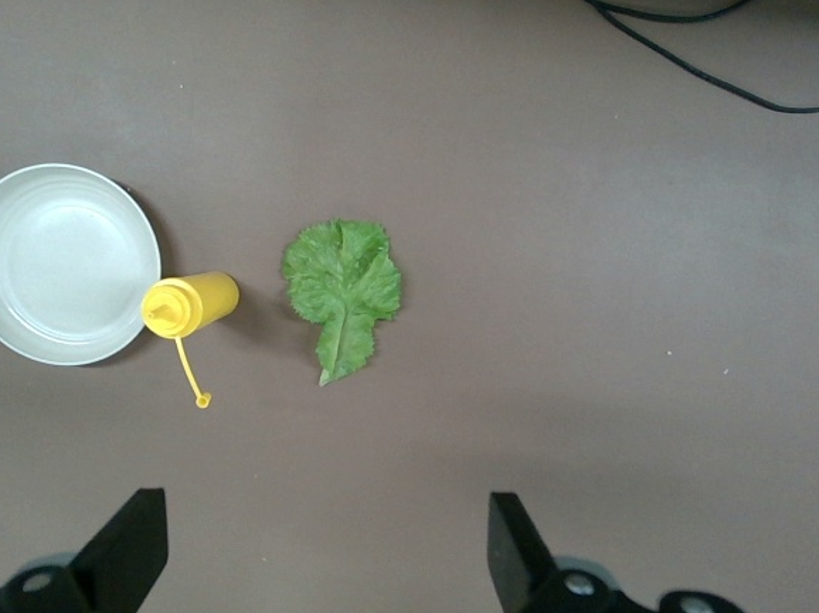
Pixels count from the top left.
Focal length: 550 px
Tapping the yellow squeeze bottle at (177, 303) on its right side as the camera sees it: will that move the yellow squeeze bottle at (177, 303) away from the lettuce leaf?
yes

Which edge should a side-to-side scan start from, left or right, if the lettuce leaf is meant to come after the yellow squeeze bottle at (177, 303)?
left

